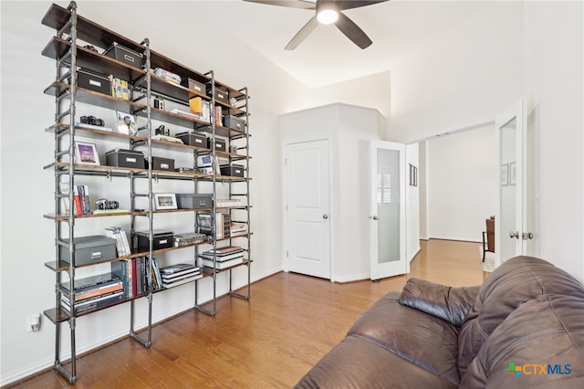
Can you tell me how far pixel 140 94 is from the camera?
254 centimetres

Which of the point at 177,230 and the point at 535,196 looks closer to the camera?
the point at 535,196

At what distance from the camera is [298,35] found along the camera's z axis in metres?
2.69

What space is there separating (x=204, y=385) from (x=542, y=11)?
3.70m

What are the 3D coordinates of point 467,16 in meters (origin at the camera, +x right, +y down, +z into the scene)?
(2.15, -2.18, 3.25)

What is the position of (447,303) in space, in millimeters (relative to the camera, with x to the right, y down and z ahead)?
(996, 698, 1697)

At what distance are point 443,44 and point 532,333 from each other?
3.98m

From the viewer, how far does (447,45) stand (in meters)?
3.57

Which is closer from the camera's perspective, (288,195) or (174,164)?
(174,164)

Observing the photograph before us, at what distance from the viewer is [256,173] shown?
12.8 feet

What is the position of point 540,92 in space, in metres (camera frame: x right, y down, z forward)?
(1.95, -0.80, 2.08)

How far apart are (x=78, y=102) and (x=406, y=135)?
415 centimetres

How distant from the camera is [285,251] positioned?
14.1 ft

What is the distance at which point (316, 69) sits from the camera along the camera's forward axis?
14.8 feet

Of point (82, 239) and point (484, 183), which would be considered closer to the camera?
point (82, 239)

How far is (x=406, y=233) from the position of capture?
4.18 m

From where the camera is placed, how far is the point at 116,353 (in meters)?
2.16

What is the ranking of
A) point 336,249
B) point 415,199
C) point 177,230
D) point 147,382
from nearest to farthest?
point 147,382, point 177,230, point 336,249, point 415,199

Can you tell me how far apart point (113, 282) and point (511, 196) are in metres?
3.64

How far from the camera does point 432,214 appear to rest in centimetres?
738

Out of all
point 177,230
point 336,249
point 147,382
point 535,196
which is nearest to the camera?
point 147,382

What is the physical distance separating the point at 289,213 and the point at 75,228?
276 cm

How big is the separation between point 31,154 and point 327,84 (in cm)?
449
